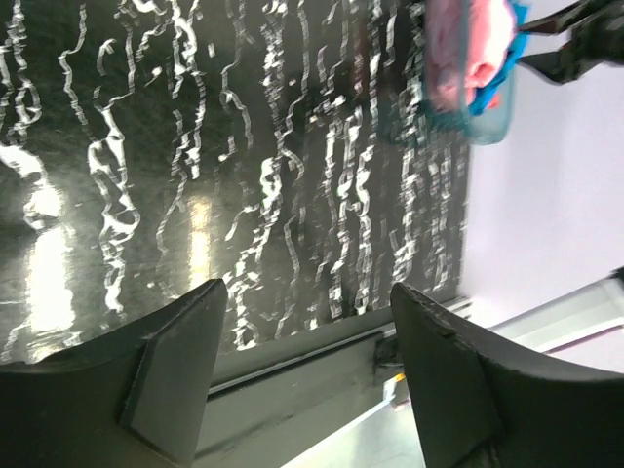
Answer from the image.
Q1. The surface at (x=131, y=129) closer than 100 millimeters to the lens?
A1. No

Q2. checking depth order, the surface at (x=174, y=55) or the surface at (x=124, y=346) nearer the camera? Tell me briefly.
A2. Going with the surface at (x=124, y=346).

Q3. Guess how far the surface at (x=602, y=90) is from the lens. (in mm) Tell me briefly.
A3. 714 millimeters, roughly.

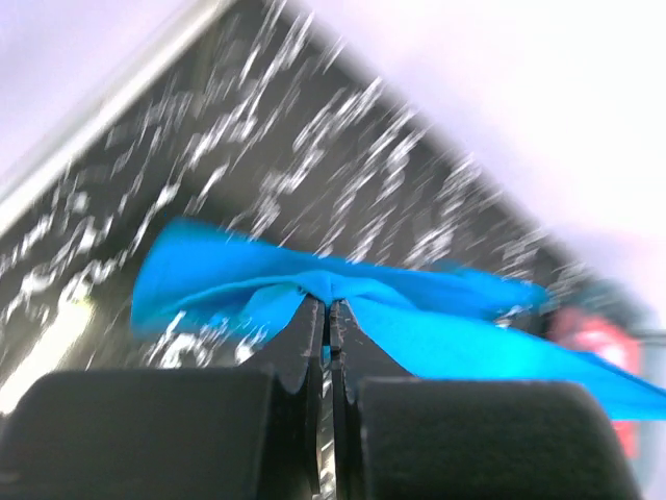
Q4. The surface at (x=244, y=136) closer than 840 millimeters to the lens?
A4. Yes

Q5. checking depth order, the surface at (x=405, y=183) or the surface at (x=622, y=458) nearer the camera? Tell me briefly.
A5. Going with the surface at (x=622, y=458).

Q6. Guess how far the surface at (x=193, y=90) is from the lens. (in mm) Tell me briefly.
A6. 599 millimeters, roughly.

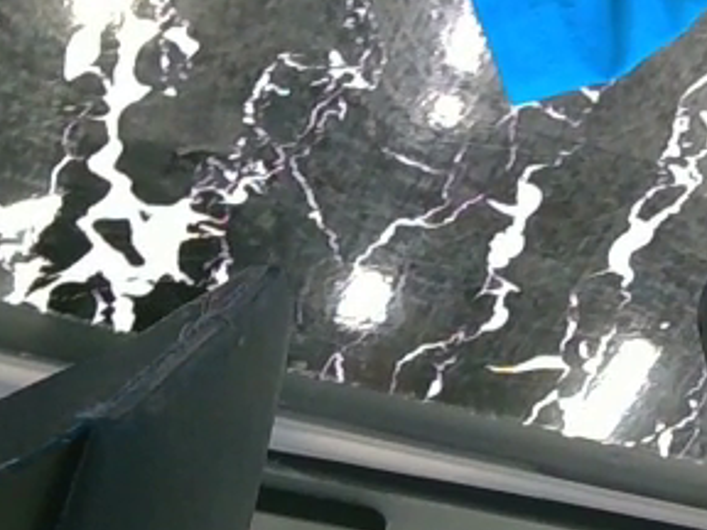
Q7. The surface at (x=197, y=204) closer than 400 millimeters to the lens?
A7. Yes

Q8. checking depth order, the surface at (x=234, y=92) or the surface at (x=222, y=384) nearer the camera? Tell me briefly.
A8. Going with the surface at (x=222, y=384).

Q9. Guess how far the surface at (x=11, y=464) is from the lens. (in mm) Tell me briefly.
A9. 78 millimeters, roughly.

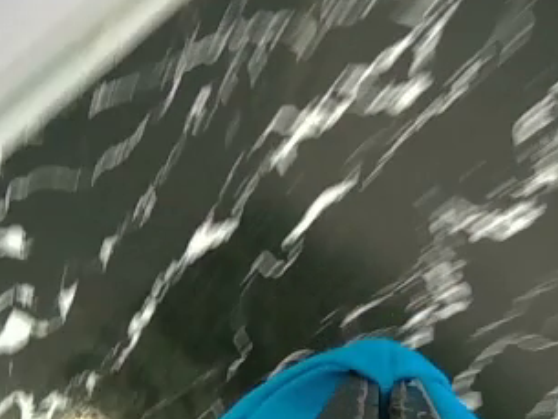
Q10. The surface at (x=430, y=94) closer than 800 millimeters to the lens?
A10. Yes

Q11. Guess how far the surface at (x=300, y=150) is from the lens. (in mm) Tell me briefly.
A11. 441 millimeters, roughly.

